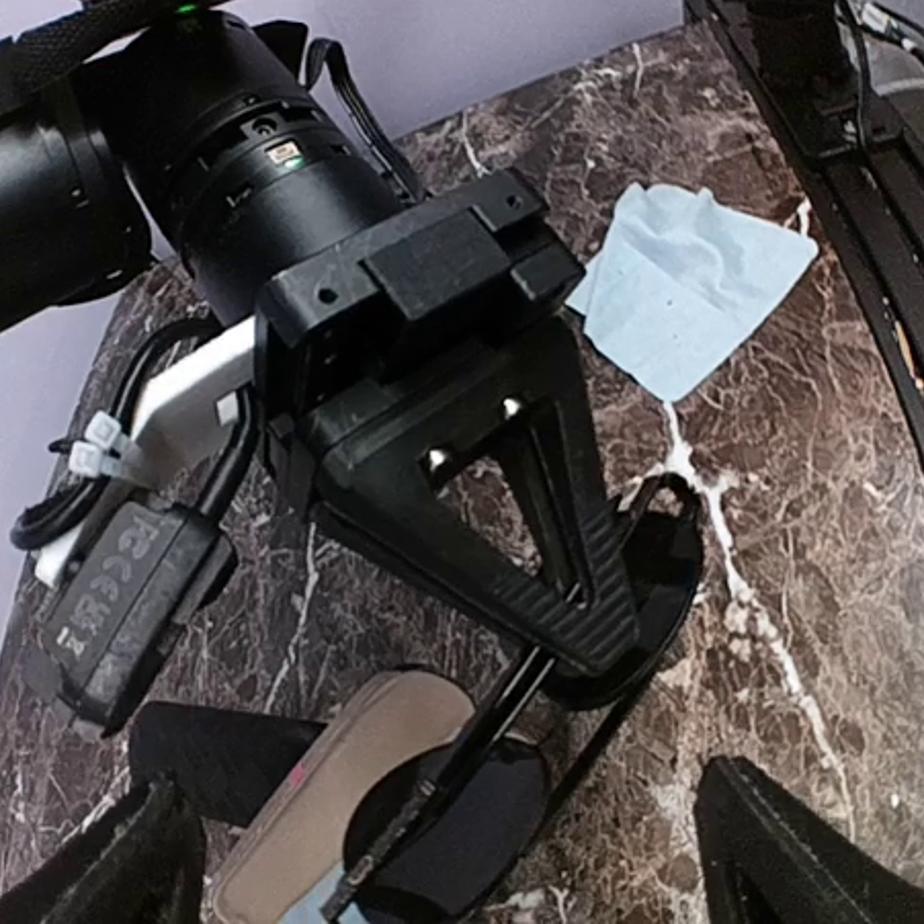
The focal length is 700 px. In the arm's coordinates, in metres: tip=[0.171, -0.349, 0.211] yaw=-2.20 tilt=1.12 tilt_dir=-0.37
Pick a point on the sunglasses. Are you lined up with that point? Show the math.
Sunglasses: at (484, 822)
Where the gripper would land if it went straight down: (691, 834)
Gap right in the picture ≈ -0.026 m
Gap up in the picture ≈ 0.003 m
Picture right, in the arm's axes = (cos(yaw), sin(yaw)) = (cos(-2.20), sin(-2.20)) = (-0.589, -0.808)
Picture up, in the arm's axes = (-sin(yaw), cos(yaw)) = (0.808, -0.589)
Move = gap right · picture right + gap up · picture up = -0.026 · (-0.589, -0.808) + 0.003 · (0.808, -0.589) = (0.018, 0.019) m
Goal = tip + move = (0.171, -0.349) + (0.018, 0.019) = (0.189, -0.330) m
Length of the move = √(0.018² + 0.019²) = 0.026 m
Lined up (within 0.02 m)? 0.026 ≥ 0.02, so no
